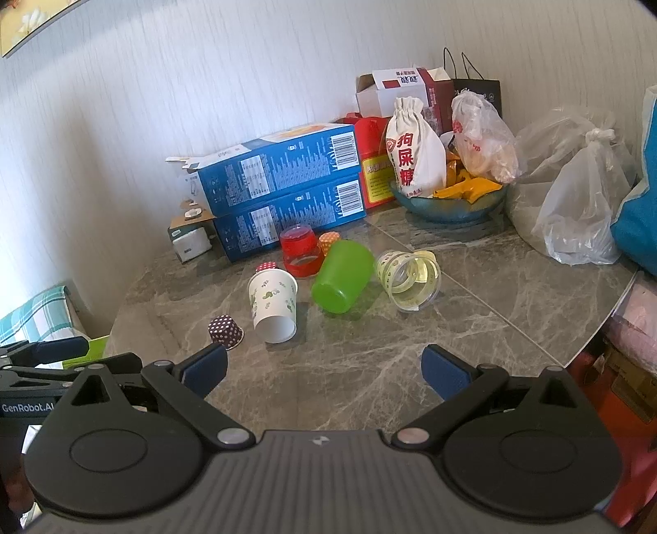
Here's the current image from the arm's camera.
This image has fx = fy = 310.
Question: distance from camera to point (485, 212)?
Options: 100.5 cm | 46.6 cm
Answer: 46.6 cm

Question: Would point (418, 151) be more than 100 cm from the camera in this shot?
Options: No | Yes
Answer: No

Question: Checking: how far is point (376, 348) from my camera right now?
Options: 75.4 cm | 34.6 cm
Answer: 34.6 cm

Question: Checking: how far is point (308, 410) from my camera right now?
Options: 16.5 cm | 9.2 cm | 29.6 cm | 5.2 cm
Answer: 29.6 cm

